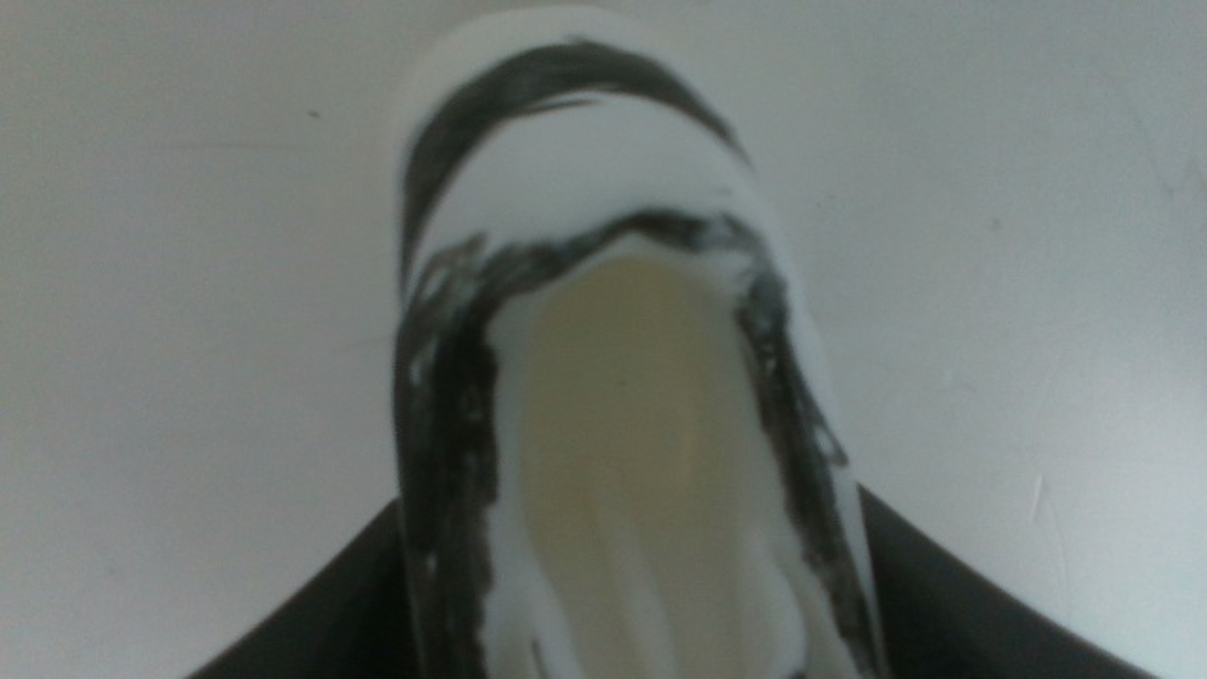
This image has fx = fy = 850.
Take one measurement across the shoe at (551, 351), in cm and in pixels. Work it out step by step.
Physical size ≈ 6.7 cm
Opposite edges: (397, 360), (813, 337)
Size in pixels = √((813 − 397)² + (360 − 337)²) = 417 px
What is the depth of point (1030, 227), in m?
0.143
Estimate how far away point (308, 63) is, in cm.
11.9
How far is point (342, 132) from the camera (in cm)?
12.3
